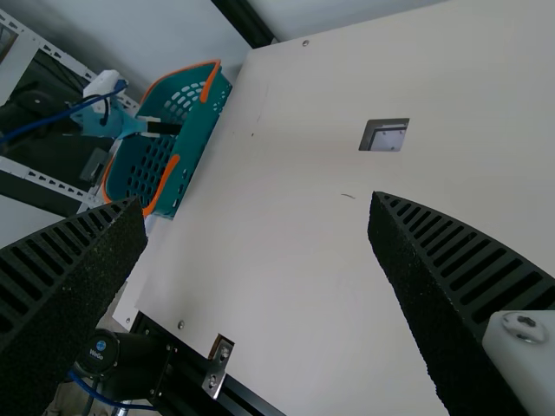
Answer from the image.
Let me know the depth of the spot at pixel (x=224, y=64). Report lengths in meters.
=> 0.939
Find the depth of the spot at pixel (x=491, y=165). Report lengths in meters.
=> 0.370
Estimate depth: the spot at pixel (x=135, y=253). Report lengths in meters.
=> 0.112
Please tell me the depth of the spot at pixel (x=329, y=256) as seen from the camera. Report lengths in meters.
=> 0.447
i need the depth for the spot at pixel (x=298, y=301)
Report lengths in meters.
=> 0.449
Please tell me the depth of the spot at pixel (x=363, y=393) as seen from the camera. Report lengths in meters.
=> 0.360
